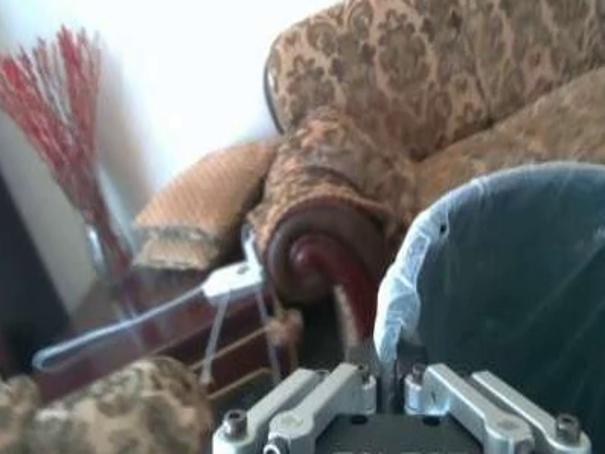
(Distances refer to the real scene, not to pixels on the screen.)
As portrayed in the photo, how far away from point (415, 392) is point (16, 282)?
2.20 metres

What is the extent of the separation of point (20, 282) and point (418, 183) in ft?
5.27

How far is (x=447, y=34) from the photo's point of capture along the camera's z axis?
1793 millimetres

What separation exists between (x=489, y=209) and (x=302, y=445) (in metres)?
0.19

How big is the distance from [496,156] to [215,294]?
3.119 feet

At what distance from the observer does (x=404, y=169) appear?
1.57m

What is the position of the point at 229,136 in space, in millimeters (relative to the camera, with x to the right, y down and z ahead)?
(-307, -296, 2177)

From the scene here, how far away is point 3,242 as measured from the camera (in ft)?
6.86

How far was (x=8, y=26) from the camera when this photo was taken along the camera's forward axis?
2.06 metres

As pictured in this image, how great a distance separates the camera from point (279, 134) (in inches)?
82.63

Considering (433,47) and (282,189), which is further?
(433,47)

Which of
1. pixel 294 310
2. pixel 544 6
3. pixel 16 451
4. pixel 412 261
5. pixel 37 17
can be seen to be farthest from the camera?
pixel 37 17

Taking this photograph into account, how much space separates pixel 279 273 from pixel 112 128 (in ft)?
3.79

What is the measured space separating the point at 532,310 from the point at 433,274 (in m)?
0.09

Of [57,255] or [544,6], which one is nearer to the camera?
[544,6]

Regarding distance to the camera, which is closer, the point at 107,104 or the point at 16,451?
the point at 16,451

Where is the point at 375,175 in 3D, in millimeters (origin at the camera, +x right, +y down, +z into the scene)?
(221, -115, 1462)

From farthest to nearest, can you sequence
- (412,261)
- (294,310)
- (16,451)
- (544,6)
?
1. (544,6)
2. (294,310)
3. (16,451)
4. (412,261)

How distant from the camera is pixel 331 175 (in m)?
1.46

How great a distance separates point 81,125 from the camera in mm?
2033

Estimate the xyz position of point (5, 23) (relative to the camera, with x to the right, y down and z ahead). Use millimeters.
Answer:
(-1162, -605, 2062)

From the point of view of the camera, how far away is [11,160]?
2.19 m

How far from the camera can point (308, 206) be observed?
1.34m
